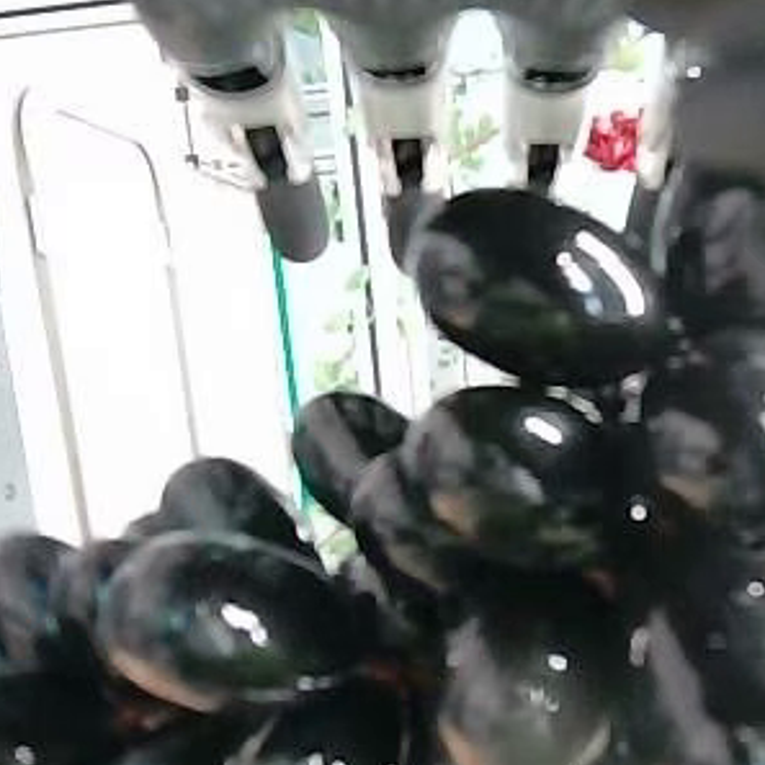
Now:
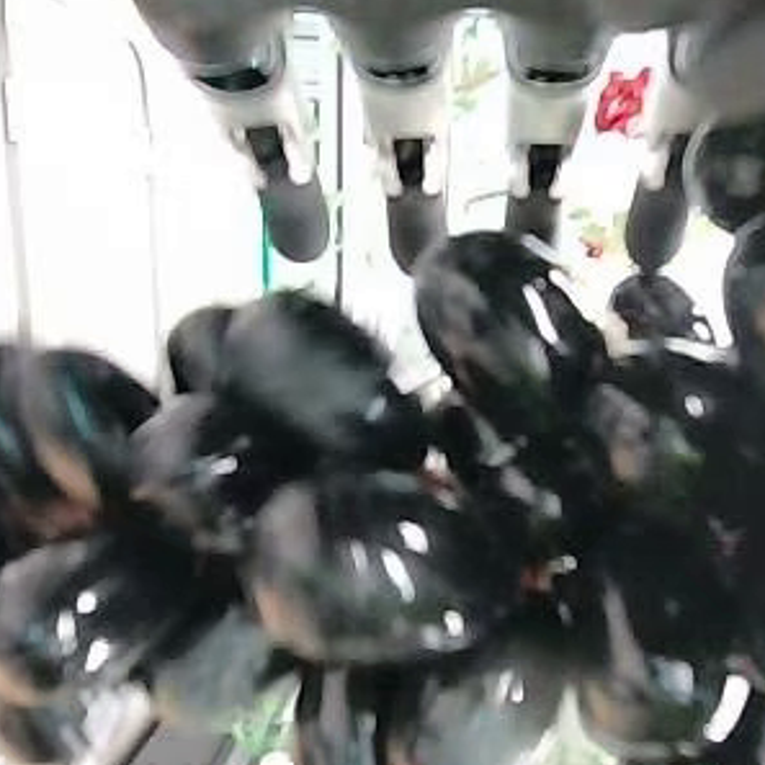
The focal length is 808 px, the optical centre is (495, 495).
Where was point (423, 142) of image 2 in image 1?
on the gripper
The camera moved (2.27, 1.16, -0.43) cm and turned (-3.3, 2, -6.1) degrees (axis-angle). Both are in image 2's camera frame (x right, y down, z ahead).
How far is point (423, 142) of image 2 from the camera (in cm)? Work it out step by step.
Same point in image 1: it moves with the camera, so can't triangulate
Depth: about 15.6 cm
